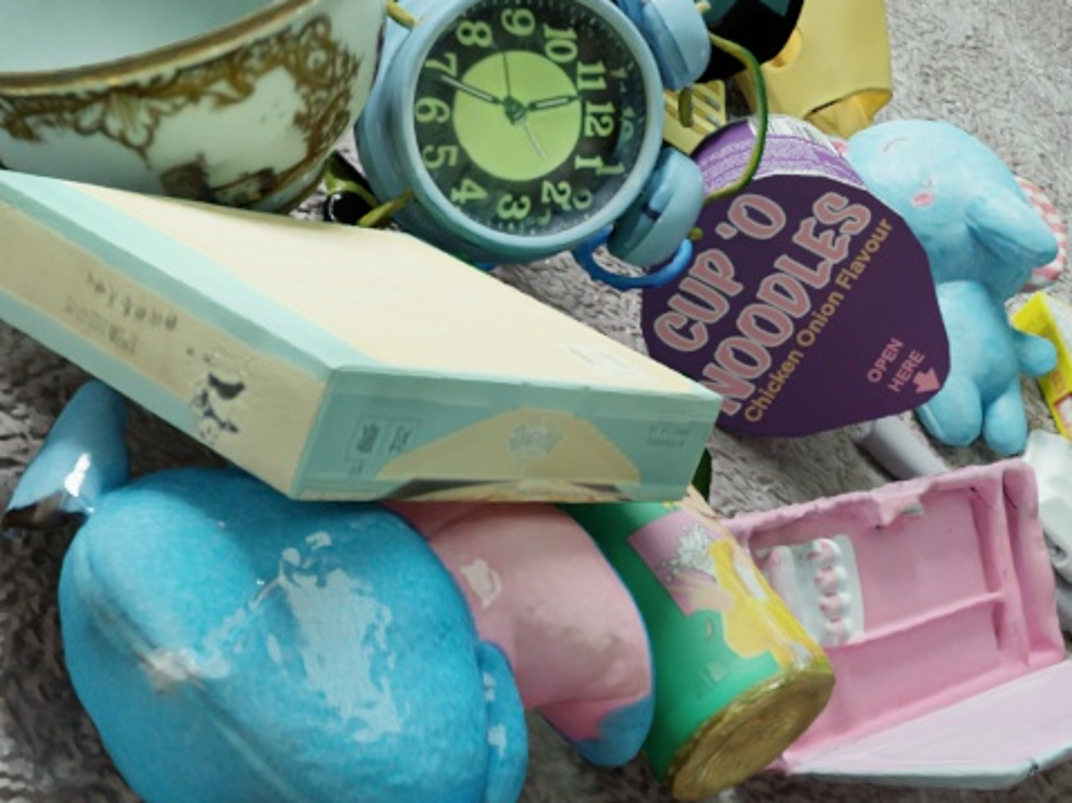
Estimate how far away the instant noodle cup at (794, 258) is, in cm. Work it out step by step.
Edges: (786, 117), (786, 437)
Actual size ≈ 14.1 cm
Size in the image = 437 − 117 = 320 px
Focal length ≈ 2050 px
Depth = focal length × actual size / size in the image = 2050 × 14.1 / 320 = 90.3 cm
